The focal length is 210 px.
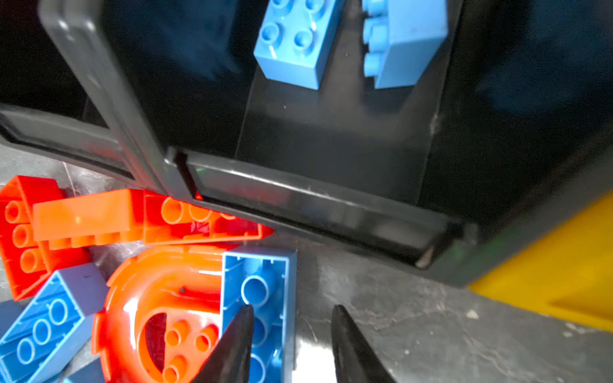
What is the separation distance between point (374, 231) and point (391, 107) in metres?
0.065

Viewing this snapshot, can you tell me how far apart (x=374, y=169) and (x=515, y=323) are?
0.087 meters

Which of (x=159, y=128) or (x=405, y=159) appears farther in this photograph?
(x=405, y=159)

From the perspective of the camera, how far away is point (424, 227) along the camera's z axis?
0.063m

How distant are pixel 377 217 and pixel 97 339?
163 mm

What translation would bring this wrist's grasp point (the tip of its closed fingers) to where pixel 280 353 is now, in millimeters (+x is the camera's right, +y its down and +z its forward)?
(-5, 21, 6)

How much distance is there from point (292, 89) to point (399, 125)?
0.189 feet

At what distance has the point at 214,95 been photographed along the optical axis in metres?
0.094

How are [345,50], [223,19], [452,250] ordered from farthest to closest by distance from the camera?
1. [345,50]
2. [223,19]
3. [452,250]

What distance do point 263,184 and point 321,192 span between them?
20mm

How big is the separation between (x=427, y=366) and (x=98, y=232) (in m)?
0.171

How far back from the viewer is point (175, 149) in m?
0.077

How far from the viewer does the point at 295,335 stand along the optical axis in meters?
0.113

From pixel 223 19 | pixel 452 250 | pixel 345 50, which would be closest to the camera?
pixel 452 250

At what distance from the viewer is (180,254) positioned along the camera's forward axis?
0.117m

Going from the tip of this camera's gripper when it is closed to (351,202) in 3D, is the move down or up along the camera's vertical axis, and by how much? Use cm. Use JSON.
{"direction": "up", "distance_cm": 4.7}

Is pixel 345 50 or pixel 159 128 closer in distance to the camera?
pixel 159 128

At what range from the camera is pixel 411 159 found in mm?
103

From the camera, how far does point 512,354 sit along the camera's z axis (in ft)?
0.307

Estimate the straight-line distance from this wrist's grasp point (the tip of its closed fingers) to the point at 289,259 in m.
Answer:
0.022

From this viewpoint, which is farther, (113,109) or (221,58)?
(221,58)

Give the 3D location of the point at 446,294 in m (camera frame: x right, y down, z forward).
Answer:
(0.072, 0.046, 0.100)

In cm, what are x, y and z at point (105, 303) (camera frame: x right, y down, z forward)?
(-10.8, 6.1, 12.3)

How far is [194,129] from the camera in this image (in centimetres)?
8.7

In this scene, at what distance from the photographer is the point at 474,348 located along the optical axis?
0.096 metres

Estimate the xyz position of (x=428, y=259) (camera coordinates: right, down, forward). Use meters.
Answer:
(0.044, 0.021, 0.069)

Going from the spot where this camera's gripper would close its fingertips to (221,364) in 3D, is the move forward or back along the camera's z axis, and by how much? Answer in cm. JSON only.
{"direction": "back", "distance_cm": 3.3}
